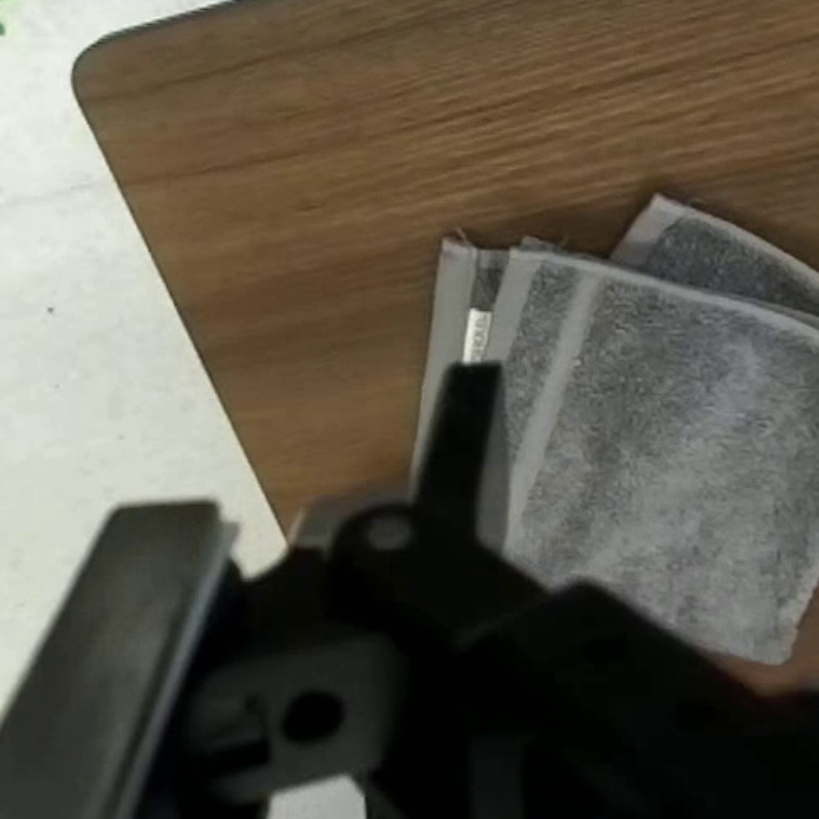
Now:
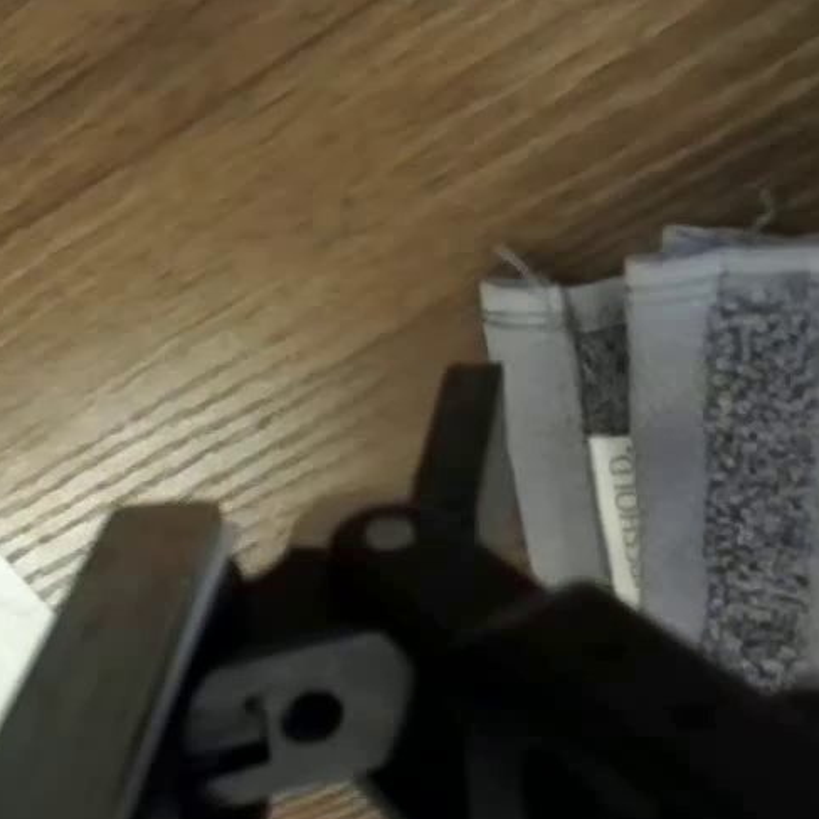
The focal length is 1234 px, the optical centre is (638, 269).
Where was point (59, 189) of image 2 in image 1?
[271, 154]
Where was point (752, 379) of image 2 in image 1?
[544, 301]
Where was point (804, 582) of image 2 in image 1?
[543, 383]
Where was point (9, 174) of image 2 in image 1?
[250, 142]
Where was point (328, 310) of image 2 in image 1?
[373, 232]
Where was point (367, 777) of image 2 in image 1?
on the gripper
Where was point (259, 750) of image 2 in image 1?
on the gripper
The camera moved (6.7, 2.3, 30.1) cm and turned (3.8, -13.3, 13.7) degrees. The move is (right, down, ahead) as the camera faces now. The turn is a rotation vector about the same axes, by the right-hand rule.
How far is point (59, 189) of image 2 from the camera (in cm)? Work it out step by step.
Match in image 1: (271, 154)
Lens distortion: small
Without the rotation = (271, 154) rotated by (-3.8, 13.3, -13.7) degrees = (559, 292)
Shift in x = 559 - 59 = 500 px
Pixels from centre = 559 - 638 = -79 px
Depth = (focal length * move right - pixels from centre * move ahead) / shift = (1234 * 6.7 - (-79) * 30.1) / 500 = (8267.8 - (-2377.9)) / 500 = 10645.7 / 500 = 21.3 cm
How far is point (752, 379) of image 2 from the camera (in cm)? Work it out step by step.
Match in image 1: (544, 301)
Lens distortion: small
Without the rotation = (544, 301) rotated by (-3.8, 13.3, -13.7) degrees = (850, 371)
Shift in x = 850 - 752 = 98 px
Pixels from centre = 850 - 638 = 212 px
Depth = (focal length * move right - pixels from centre * move ahead) / shift = (1234 * 6.7 - 212 * 30.1) / 98 = (8267.8 - 6381.2) / 98 = 1886.6 / 98 = 19.3 cm
